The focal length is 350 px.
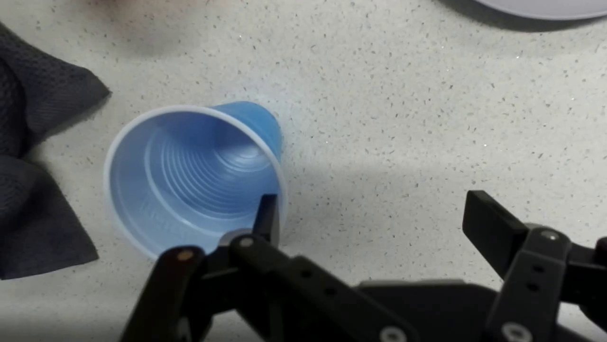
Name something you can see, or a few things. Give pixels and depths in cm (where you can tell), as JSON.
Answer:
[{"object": "empty blue cup", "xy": [199, 161]}, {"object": "dark grey cloth", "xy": [57, 95], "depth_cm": 26.2}]

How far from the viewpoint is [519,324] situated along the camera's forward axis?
0.070 meters

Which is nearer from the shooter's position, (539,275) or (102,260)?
(539,275)

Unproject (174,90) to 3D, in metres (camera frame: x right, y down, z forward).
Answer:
(-0.105, -0.061, 0.275)

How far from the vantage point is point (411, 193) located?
11.38 inches

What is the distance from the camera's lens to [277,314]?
0.095 metres

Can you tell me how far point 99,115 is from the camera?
28.7cm

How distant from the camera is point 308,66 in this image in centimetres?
26.2

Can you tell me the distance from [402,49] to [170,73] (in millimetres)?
178

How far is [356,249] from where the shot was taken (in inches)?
12.20

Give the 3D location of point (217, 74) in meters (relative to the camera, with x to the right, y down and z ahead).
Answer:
(-0.069, -0.072, 0.269)

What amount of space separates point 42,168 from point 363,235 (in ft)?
0.950

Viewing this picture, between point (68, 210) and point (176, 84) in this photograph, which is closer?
point (176, 84)

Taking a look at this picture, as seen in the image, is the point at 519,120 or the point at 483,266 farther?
the point at 483,266

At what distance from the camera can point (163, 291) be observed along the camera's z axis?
8.9 centimetres

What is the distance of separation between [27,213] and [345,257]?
28.5cm

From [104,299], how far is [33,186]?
134 mm

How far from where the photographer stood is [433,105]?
0.869 ft
